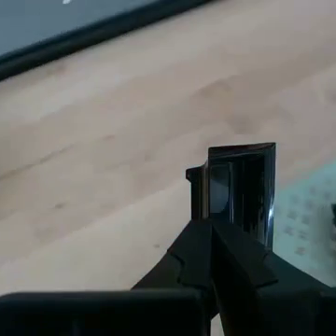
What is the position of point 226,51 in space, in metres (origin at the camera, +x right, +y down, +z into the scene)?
(0.080, -0.159, 0.413)

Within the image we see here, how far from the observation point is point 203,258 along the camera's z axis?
0.07 m

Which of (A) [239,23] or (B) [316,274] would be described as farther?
(A) [239,23]

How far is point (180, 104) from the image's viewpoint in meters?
0.39

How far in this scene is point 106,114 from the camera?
1.224 feet

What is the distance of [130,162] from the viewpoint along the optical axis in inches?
14.15

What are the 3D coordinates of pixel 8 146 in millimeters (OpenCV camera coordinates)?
(-182, -25, 351)

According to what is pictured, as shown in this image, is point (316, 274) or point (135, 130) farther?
point (135, 130)

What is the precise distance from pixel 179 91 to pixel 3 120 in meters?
0.21

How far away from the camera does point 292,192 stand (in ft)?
0.72

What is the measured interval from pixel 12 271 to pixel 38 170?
0.11 metres

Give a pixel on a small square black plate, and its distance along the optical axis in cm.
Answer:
(240, 182), 11.3 cm

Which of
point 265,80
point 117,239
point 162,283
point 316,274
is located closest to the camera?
point 162,283

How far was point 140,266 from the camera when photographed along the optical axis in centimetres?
32.9

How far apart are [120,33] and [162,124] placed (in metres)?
0.14

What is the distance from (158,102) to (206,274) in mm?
336

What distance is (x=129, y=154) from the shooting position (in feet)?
1.19

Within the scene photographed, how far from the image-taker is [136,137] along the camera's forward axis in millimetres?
368
